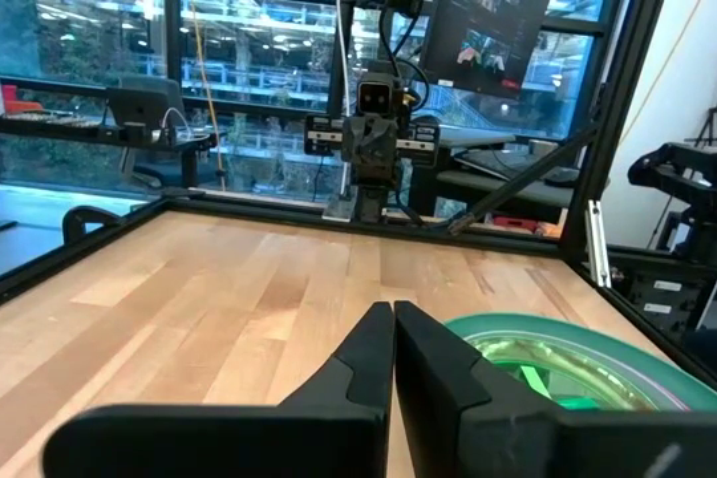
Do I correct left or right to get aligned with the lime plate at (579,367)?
Right.
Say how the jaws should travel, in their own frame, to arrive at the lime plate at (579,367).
Right 19.2 cm, then down 17.6 cm, then forward 22.1 cm.
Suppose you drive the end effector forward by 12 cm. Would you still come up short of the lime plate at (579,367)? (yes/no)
Yes.
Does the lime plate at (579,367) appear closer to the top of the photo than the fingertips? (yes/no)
No.
